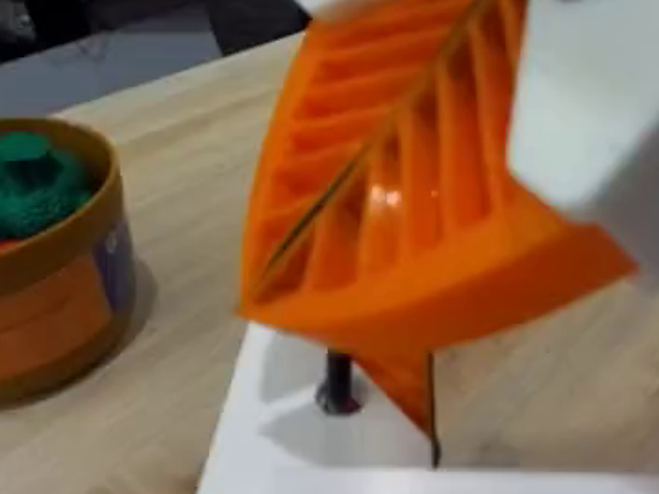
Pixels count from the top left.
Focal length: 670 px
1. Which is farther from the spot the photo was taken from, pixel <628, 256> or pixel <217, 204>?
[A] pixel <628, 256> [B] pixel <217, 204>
B
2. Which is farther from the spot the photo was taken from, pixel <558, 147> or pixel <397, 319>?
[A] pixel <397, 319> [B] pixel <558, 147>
A
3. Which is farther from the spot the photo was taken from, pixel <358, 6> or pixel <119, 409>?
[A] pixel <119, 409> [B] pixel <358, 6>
A
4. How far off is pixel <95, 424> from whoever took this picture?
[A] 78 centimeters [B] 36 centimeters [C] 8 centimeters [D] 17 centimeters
B
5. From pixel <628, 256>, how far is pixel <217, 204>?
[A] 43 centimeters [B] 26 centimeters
A
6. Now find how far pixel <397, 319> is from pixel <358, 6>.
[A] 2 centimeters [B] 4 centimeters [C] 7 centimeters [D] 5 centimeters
C
